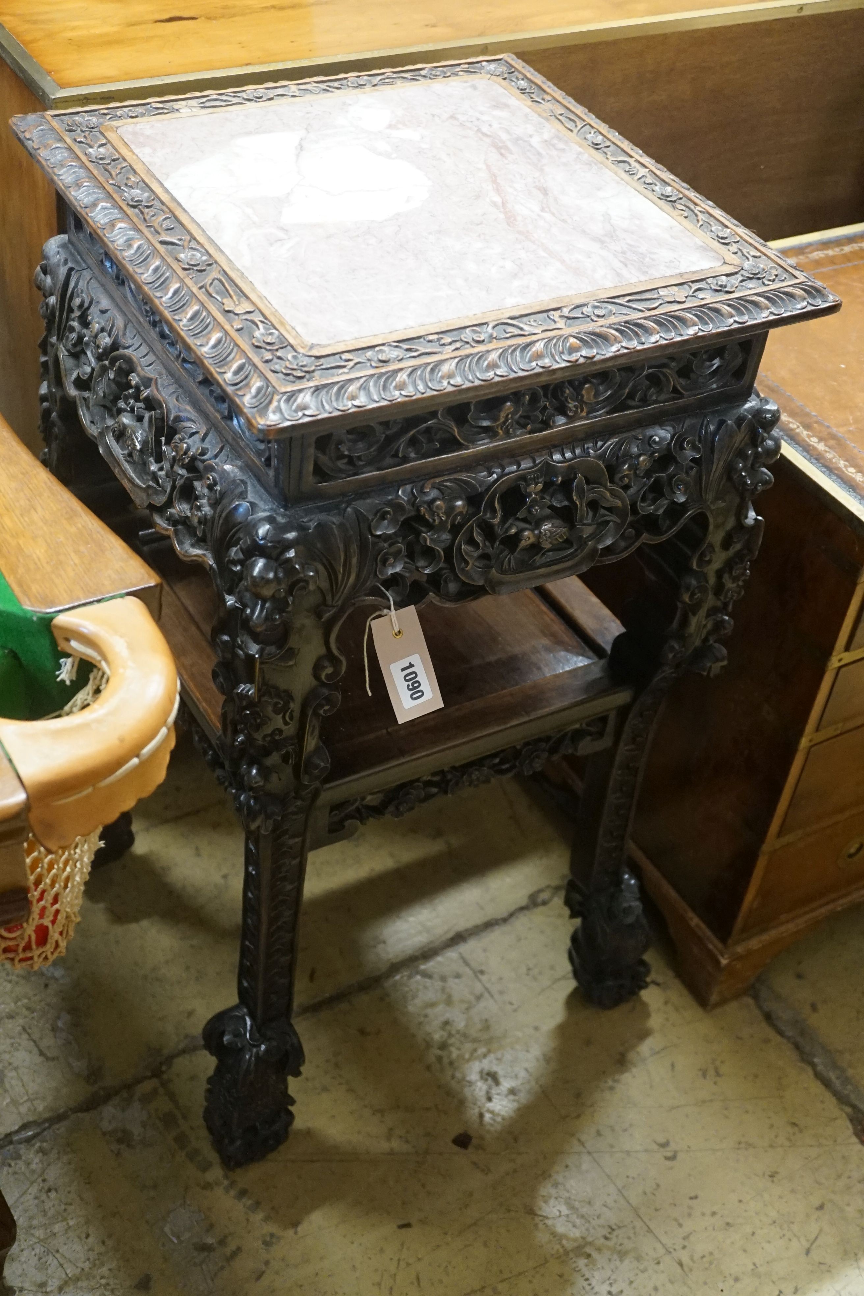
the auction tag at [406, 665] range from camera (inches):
62.9
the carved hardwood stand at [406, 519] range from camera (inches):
57.2
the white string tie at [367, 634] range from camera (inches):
64.6
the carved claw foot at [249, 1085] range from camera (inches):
68.9
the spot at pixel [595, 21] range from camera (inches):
78.6
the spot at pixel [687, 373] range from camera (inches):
60.1
